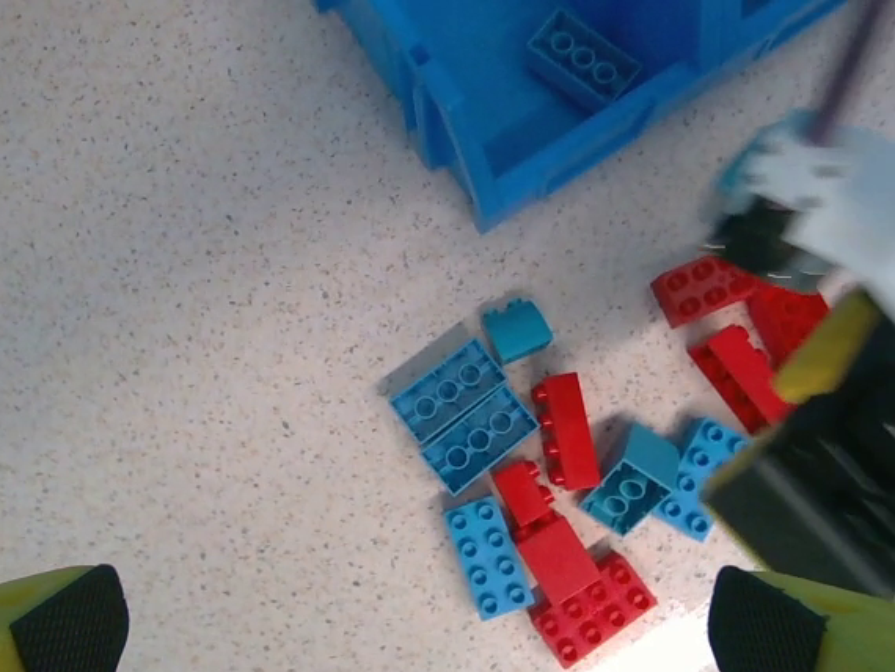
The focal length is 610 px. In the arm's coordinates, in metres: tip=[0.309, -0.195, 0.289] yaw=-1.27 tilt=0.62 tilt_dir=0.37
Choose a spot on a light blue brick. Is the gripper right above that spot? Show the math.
Light blue brick: pixel (468, 376)
Spot straight below the gripper: (441, 502)
Offset right in the picture ≈ 0.016 m
Offset up in the picture ≈ 0.074 m
Picture right, in the arm's axes = (cos(yaw), sin(yaw)) = (cos(-1.27), sin(-1.27)) = (0.296, -0.955)
Picture up, in the arm's axes = (-sin(yaw), cos(yaw)) = (0.955, 0.296)
Move = offset right × picture right + offset up × picture up = 0.016 × (0.296, -0.955) + 0.074 × (0.955, 0.296) = (0.075, 0.007) m
New position = tip + move = (0.309, -0.195) + (0.075, 0.007) = (0.384, -0.188) m
Distance to move = √(0.075² + 0.007²) = 0.075 m
Lined up (within 0.02 m)? 0.075 ≥ 0.02, so no
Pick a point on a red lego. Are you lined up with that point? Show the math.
Red lego: pixel (573, 470)
Spot straight below the gripper: (441, 502)
Offset right in the picture ≈ 0.072 m
Offset up in the picture ≈ 0.020 m
Picture right, in the arm's axes = (cos(yaw), sin(yaw)) = (cos(-1.27), sin(-1.27)) = (0.296, -0.955)
Picture up, in the arm's axes = (-sin(yaw), cos(yaw)) = (0.955, 0.296)
Move = offset right × picture right + offset up × picture up = 0.072 × (0.296, -0.955) + 0.020 × (0.955, 0.296) = (0.040, -0.063) m
New position = tip + move = (0.309, -0.195) + (0.040, -0.063) = (0.349, -0.258) m
Distance to move = √(0.040² + (-0.063)²) = 0.075 m
Lined up (within 0.02 m)? 0.075 ≥ 0.02, so no
